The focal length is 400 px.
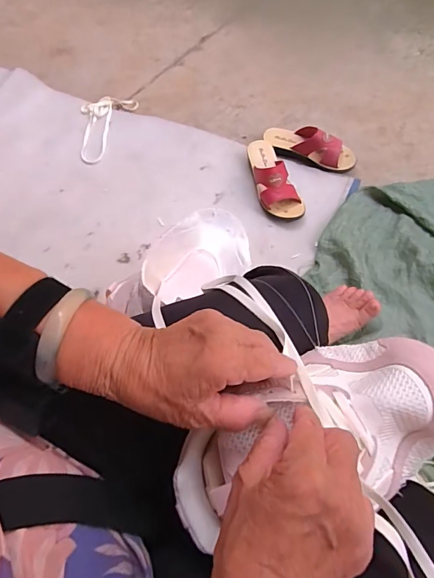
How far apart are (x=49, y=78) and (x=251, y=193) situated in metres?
0.751

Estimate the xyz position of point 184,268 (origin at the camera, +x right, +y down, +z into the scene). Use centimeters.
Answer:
(-5.0, -3.6, 61.6)

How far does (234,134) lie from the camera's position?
999mm

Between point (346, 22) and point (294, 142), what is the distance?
0.584 m

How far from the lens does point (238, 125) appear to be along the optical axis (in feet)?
3.299

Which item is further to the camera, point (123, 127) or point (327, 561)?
point (123, 127)

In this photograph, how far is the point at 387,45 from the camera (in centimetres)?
110.4

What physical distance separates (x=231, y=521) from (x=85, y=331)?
141 millimetres

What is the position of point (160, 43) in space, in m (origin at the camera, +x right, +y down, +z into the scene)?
(-0.182, -0.781, 1.176)

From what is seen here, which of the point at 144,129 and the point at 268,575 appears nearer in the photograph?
the point at 268,575

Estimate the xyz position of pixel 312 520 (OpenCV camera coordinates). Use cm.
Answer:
(4.9, 11.6, 22.3)

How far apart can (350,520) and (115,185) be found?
87.4 centimetres

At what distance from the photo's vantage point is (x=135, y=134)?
3.280 ft

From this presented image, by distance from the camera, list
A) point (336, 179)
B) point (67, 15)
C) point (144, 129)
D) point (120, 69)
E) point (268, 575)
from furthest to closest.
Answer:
point (67, 15) → point (120, 69) → point (144, 129) → point (336, 179) → point (268, 575)

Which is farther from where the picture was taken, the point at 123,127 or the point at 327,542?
the point at 123,127

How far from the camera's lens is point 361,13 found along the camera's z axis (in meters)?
1.172

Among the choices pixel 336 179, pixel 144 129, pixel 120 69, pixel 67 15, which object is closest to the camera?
pixel 336 179

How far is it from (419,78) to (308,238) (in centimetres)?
64.7

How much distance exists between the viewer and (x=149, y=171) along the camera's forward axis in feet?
3.114

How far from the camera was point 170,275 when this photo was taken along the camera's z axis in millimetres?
605

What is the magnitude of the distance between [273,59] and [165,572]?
3.772 feet

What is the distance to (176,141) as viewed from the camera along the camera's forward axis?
3.199ft

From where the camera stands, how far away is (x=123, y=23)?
4.066 feet
